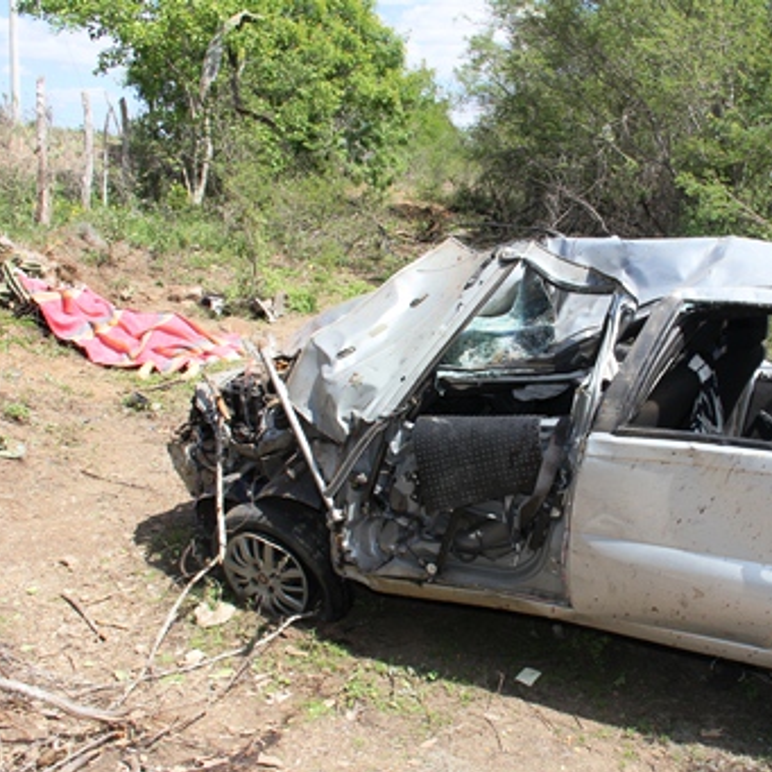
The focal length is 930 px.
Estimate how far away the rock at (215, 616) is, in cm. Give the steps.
Opposite edges: (193, 616), (237, 608)
True size ≈ 21.3 cm
Size in pixels = √((237 - 193)² + (616 - 608)²) = 45 px
Depth = focal length · true size / size in pixels = 930 · 21.3 / 45 = 440.2 cm
